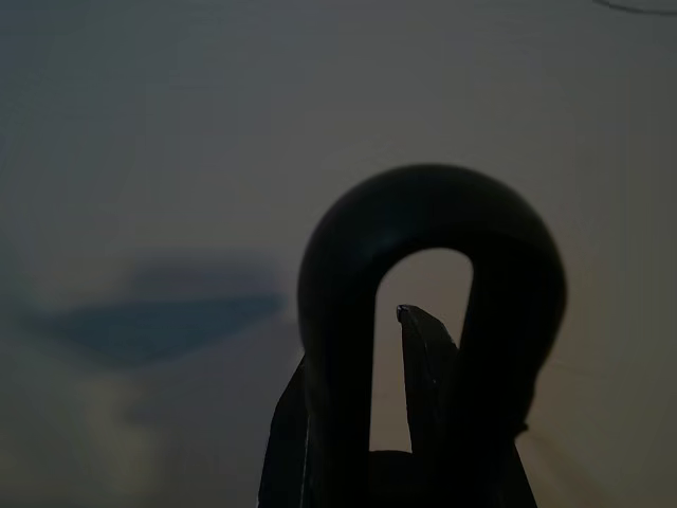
point 314,427 camera range (cm):
7
estimated 3D distance, point 314,427 to point 431,421 (cm):
2
farther-by point 122,286 vs point 417,340 (cm):
11
sensor-to-point 219,303 distance (cm):
20
spatial distance point 219,303 to point 417,340 (cm):
13
depth to point 293,388 (cm):
8
